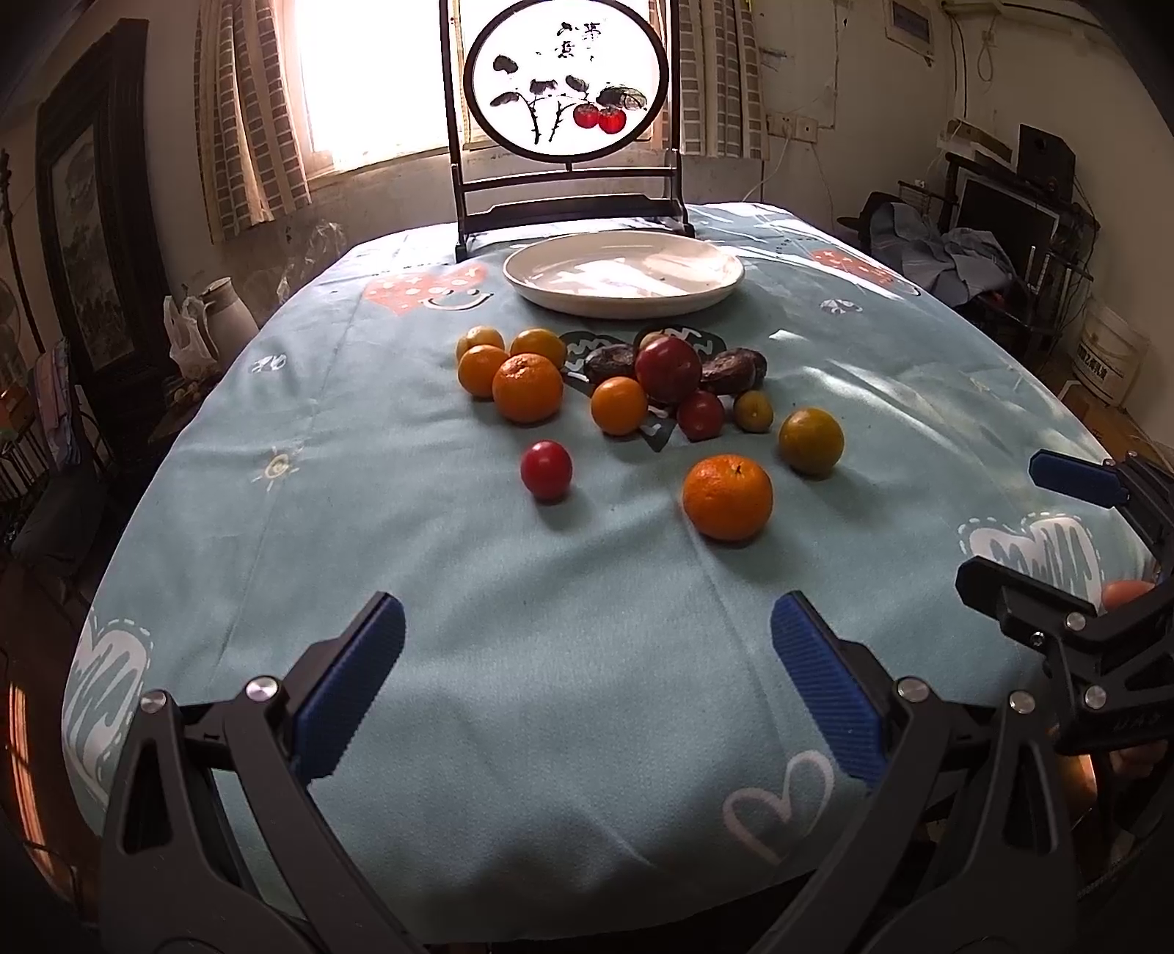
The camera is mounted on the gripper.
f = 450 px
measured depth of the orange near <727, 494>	19.8 cm
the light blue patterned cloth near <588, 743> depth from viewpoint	13.8 cm
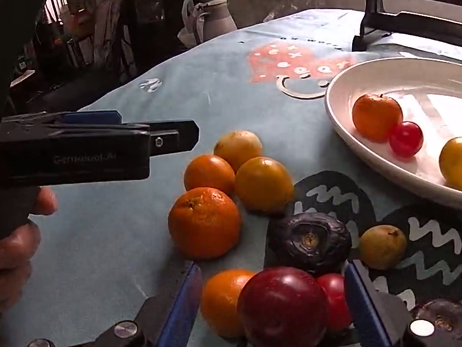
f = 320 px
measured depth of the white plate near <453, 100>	30.9 cm
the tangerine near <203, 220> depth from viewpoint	17.9 cm
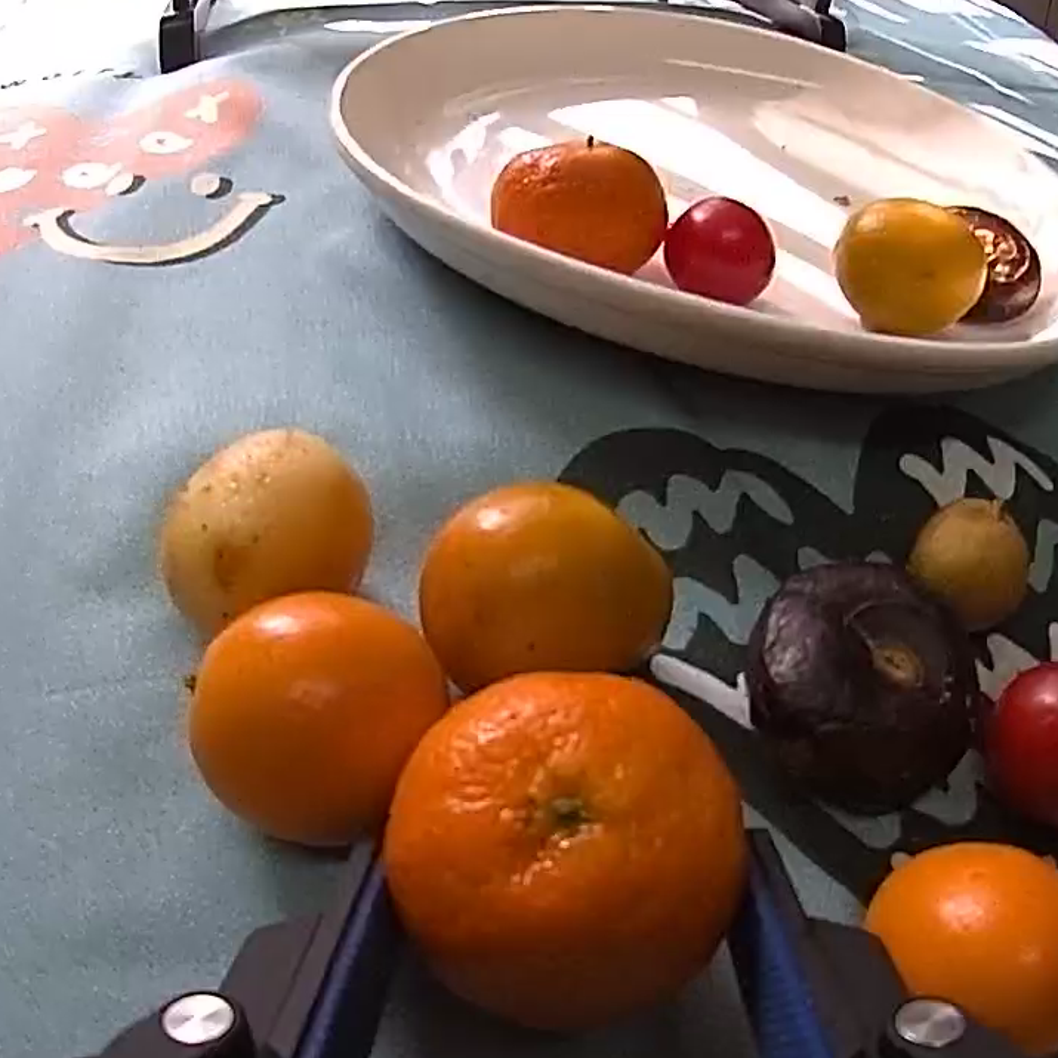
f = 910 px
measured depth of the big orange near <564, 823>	9.7 cm
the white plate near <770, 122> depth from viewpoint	32.4 cm
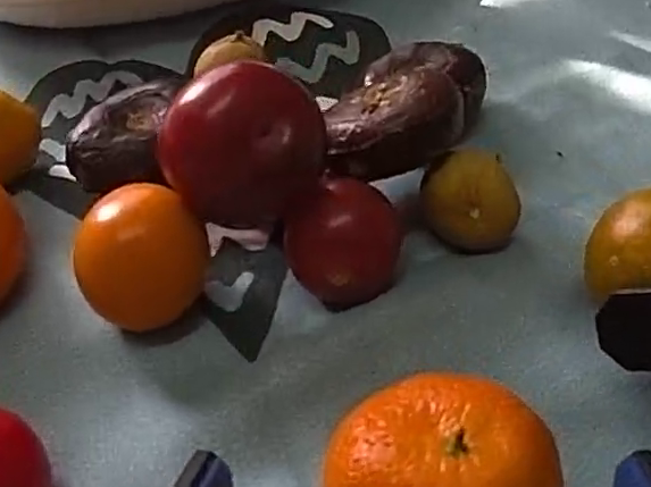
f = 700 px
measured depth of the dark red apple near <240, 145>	14.6 cm
